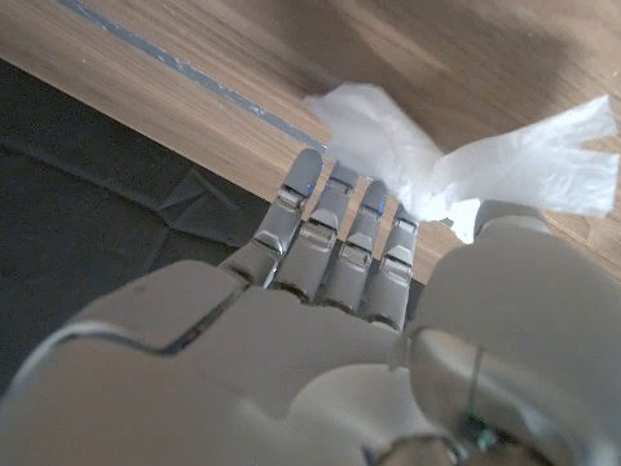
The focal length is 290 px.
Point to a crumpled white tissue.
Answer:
(456, 163)

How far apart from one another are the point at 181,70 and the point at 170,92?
59 millimetres

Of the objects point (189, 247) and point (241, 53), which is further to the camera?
point (189, 247)

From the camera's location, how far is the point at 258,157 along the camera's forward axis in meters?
0.34

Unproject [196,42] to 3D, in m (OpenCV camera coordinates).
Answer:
(-0.072, -0.114, 0.206)

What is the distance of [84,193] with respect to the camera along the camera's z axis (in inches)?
19.56

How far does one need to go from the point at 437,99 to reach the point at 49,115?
0.59m

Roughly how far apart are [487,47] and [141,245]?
511 mm

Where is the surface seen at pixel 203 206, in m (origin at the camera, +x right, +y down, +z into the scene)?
(-0.169, -0.039, 0.504)

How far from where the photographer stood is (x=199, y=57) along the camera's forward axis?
220 mm

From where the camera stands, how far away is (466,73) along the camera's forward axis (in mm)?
120

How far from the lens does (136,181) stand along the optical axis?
50.4 centimetres

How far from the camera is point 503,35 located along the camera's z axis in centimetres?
10.0

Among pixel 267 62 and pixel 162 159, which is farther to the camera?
pixel 162 159

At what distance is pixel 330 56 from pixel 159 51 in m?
0.15

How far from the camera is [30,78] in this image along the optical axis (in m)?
0.51

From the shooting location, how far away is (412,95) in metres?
0.14

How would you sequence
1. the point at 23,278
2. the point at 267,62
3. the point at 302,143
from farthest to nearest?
the point at 23,278
the point at 302,143
the point at 267,62
